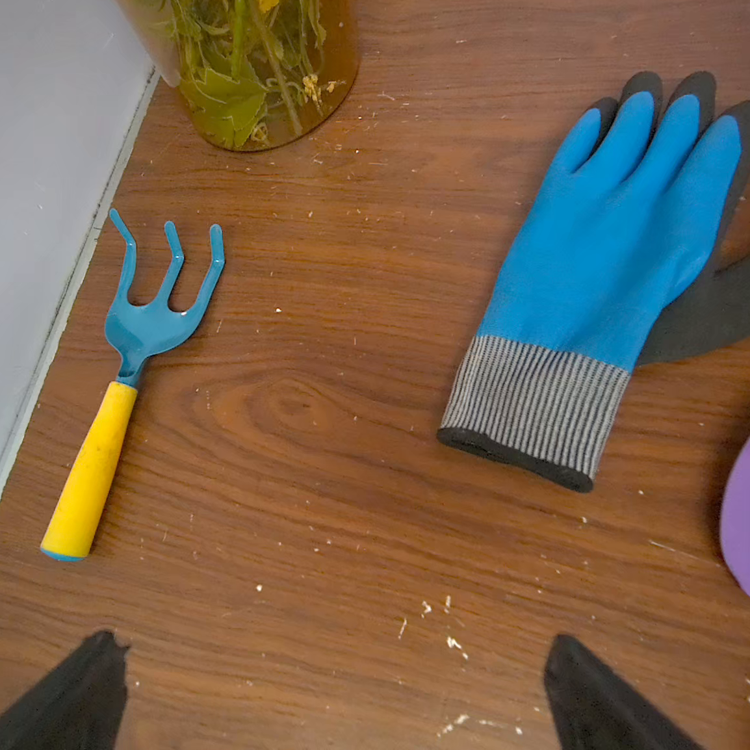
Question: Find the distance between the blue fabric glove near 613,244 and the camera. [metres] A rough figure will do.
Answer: It's 0.24 metres away.

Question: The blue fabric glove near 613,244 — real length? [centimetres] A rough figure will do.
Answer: It comes to about 23 centimetres.

